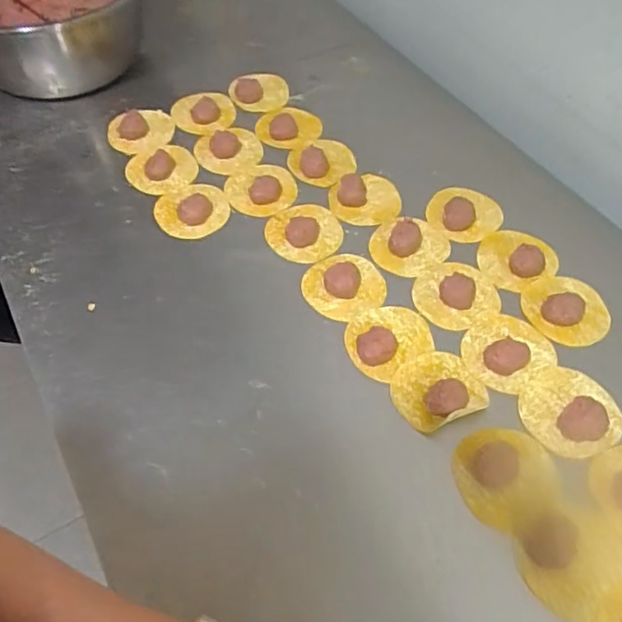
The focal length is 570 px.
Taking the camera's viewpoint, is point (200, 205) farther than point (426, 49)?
No

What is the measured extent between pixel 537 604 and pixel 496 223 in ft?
1.247

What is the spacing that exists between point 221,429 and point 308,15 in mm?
638

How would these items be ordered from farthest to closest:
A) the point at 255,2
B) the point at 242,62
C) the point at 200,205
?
the point at 242,62, the point at 255,2, the point at 200,205

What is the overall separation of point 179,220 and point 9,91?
36.0cm

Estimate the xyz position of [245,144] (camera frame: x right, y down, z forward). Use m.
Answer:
(-0.080, -0.205, 0.705)

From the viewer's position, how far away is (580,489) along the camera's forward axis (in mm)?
457

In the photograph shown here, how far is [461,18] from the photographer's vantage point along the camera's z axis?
4.018 feet

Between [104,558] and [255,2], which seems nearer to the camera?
[104,558]

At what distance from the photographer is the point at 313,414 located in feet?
1.676

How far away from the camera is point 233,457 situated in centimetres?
48.6

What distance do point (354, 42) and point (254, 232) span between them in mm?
444

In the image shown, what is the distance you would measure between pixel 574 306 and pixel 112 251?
0.477 meters

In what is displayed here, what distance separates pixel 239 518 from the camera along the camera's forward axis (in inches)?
17.98

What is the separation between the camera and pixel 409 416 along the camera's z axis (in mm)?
502

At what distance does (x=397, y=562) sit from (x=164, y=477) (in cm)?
19.9

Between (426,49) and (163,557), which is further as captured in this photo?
(426,49)

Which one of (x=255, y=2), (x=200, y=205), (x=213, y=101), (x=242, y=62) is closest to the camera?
(x=200, y=205)

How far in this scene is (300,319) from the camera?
22.50 inches

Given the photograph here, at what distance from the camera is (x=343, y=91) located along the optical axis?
78.7cm

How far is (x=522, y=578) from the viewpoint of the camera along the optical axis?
42.4 cm

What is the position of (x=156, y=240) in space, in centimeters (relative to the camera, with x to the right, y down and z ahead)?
(-16.9, -7.7, 62.6)

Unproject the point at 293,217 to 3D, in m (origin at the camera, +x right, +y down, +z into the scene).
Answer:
(-0.020, -0.103, 0.632)
